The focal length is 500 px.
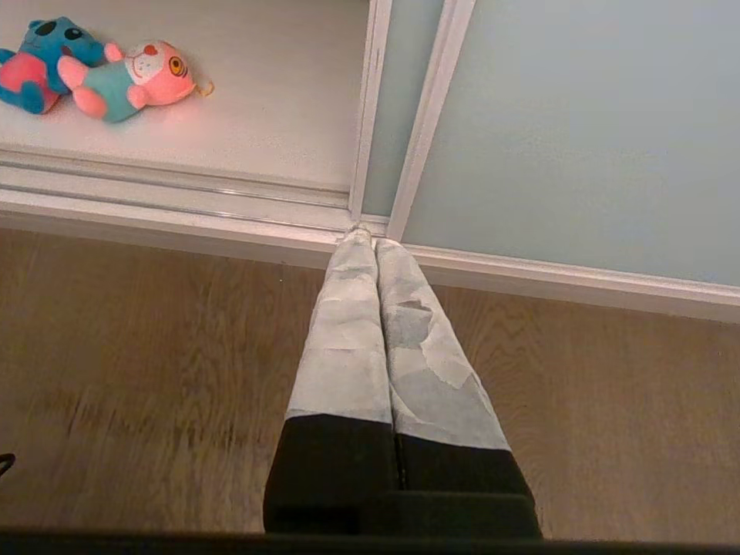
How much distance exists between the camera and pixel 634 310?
0.850 m

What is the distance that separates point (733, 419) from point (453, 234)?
1.719 ft

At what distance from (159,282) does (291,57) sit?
0.458 meters

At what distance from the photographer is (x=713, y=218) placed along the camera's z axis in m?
0.643

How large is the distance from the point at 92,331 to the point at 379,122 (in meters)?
0.519

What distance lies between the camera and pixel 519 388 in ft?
2.502

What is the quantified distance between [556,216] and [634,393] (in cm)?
33.3

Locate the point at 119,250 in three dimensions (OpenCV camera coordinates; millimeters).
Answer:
(-408, -45, 769)

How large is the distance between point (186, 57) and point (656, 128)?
729 mm

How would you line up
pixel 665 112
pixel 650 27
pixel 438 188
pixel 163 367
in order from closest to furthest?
pixel 650 27 → pixel 665 112 → pixel 438 188 → pixel 163 367

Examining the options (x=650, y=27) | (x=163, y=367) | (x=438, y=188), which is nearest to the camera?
(x=650, y=27)

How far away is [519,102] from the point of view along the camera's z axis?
0.486 meters

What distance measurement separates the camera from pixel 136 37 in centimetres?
84.8

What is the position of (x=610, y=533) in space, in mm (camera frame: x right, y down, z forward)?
(307, 329, 659)

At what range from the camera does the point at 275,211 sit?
0.750m

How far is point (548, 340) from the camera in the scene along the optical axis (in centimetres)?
80.3

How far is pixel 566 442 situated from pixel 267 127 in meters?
0.667

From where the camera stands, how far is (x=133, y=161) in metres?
0.751

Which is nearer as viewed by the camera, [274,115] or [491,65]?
[491,65]

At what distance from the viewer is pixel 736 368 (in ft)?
2.741

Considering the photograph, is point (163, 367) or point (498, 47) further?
point (163, 367)

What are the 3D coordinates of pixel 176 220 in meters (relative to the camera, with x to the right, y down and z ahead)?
(-0.294, -0.086, 0.726)

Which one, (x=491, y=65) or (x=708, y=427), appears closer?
(x=491, y=65)
